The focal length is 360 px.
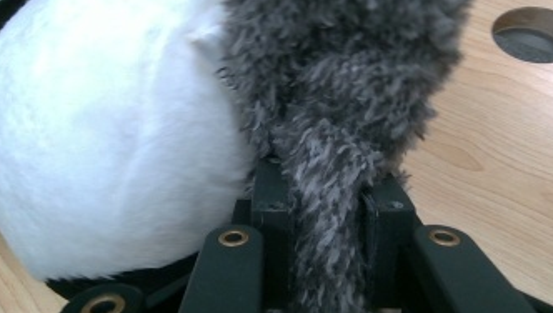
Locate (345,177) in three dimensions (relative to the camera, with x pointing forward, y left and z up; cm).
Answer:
(7.9, -1.5, -0.5)

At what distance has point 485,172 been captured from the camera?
18.0 cm

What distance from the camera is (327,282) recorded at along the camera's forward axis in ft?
0.247

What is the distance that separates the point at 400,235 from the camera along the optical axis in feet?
0.240

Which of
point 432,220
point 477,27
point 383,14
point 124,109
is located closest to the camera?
point 383,14

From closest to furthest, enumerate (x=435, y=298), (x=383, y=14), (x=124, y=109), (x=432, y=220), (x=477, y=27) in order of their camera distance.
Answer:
(x=435, y=298), (x=383, y=14), (x=124, y=109), (x=432, y=220), (x=477, y=27)

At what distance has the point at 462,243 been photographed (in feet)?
0.220

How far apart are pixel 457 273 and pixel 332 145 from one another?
0.036 m

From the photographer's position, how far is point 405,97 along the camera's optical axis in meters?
0.079

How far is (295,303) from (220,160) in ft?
0.131

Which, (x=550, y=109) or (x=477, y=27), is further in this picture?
(x=477, y=27)

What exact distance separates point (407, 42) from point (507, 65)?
173 millimetres

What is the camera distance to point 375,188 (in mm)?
80

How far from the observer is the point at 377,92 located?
0.079m

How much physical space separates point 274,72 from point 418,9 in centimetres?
3.4

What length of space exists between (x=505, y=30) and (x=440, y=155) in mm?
109

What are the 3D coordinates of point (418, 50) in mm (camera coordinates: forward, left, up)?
(79, -31, 23)

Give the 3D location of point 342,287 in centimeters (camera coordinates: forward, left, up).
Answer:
(7.4, -1.4, -2.7)

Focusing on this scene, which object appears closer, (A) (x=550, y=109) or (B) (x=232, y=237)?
(B) (x=232, y=237)

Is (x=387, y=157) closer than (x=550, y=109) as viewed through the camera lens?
Yes

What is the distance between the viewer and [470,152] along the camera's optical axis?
187mm

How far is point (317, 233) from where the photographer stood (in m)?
0.078
